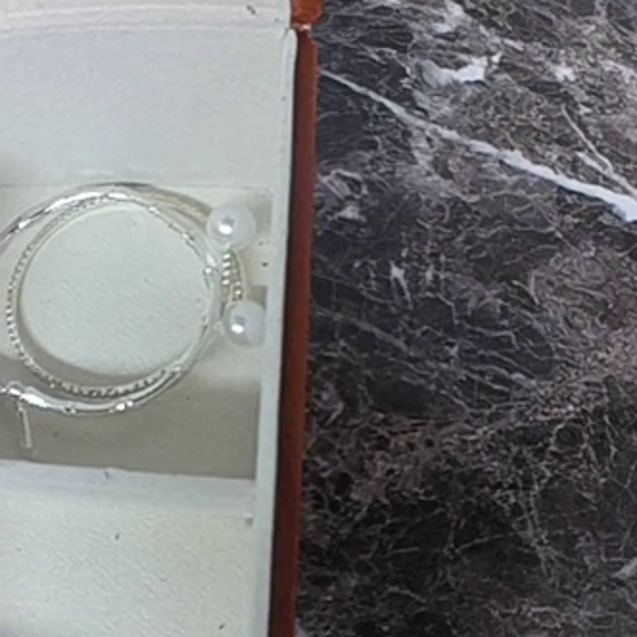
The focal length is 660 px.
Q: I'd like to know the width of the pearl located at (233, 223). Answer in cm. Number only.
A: 1.1
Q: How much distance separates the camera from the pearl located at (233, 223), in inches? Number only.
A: 6.0
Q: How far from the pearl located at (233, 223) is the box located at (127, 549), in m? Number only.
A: 0.079
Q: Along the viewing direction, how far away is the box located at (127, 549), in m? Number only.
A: 0.140
